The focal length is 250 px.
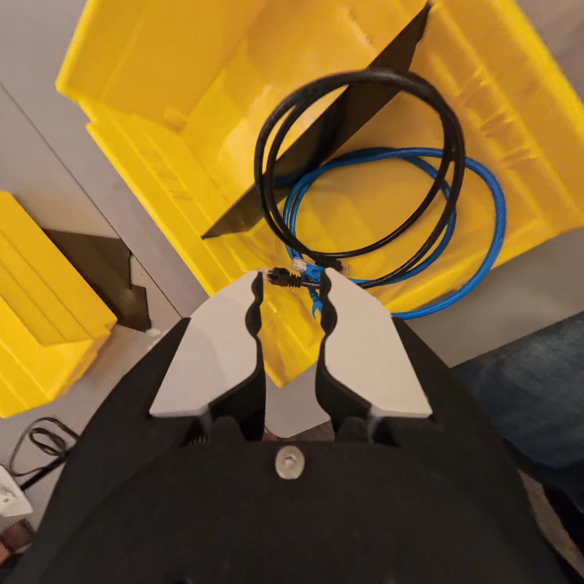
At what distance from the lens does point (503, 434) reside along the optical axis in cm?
26.9

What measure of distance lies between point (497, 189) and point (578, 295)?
128mm

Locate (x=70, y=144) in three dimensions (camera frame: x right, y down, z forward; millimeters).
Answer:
(-289, -193, 320)

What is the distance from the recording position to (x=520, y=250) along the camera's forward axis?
0.531 ft

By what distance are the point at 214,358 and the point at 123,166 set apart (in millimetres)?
185

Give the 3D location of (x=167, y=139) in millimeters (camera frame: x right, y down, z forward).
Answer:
(-124, -152, 244)

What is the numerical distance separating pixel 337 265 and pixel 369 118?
0.125m

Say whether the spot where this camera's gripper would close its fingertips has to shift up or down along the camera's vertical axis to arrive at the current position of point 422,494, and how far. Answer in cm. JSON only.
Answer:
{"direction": "down", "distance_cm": 4.7}

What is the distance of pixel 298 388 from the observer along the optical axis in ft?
1.007

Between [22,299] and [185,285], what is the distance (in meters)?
0.191

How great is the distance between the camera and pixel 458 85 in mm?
146

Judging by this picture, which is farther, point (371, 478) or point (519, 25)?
point (519, 25)

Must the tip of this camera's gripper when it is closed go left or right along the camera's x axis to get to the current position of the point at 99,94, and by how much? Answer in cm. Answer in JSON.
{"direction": "left", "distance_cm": 15.3}

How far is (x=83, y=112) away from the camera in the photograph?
11.84 inches

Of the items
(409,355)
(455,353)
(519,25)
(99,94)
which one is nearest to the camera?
(409,355)

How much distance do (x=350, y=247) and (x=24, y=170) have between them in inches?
19.02

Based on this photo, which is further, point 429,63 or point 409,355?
point 429,63

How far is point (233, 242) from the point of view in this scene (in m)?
0.238

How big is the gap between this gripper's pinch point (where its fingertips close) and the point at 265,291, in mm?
90

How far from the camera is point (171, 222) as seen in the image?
189 mm

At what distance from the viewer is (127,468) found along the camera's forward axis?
51 millimetres

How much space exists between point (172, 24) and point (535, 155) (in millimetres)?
261

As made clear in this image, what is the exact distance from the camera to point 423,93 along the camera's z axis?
0.133 m

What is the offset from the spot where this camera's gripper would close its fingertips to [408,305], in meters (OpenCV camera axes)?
(0.090, 0.021, 0.048)

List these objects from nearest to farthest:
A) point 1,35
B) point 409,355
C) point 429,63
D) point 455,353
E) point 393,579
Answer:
point 393,579
point 409,355
point 429,63
point 455,353
point 1,35

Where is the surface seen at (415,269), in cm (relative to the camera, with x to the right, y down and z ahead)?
(10.1, -1.9, 20.1)
